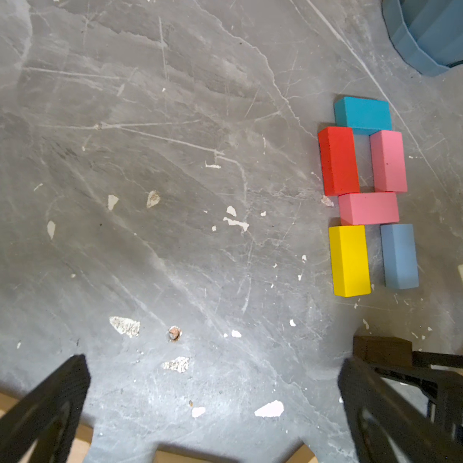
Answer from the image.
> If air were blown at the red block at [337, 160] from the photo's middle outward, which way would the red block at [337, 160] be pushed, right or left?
right
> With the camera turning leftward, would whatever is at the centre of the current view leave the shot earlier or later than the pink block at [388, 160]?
later
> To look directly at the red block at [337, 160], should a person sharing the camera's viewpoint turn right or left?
right
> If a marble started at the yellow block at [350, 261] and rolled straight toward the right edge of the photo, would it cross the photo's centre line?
no
